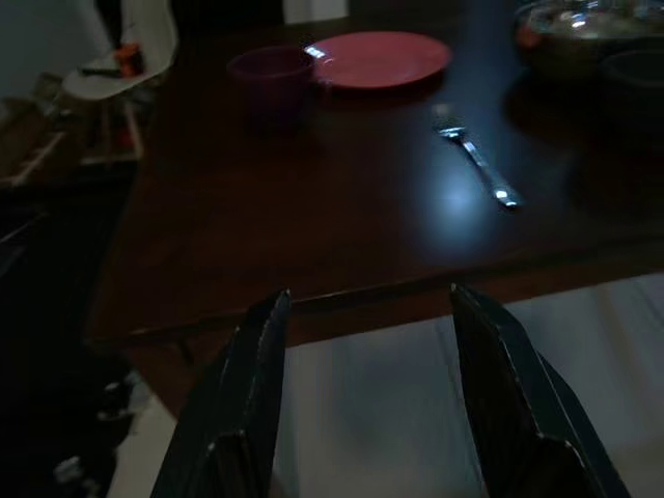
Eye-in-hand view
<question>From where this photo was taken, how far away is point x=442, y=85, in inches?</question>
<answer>20.3 in, roughly.</answer>
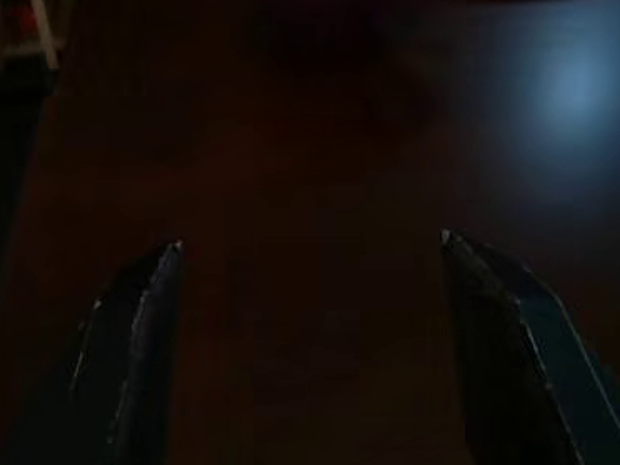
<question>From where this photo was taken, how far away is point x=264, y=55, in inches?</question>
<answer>13.8 in, roughly.</answer>
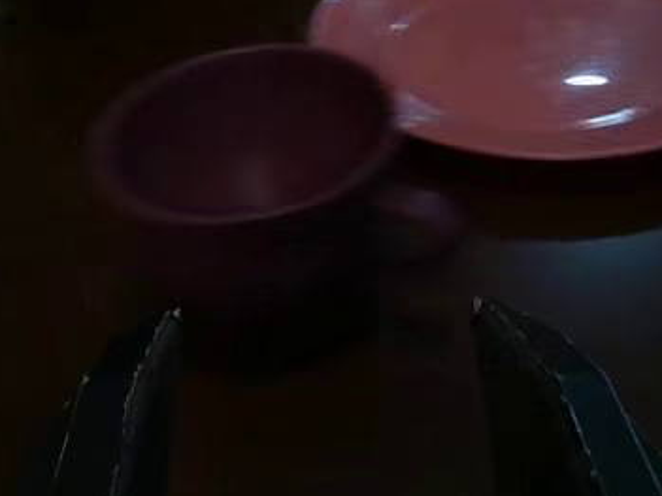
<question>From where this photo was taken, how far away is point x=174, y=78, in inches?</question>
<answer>10.4 in, roughly.</answer>
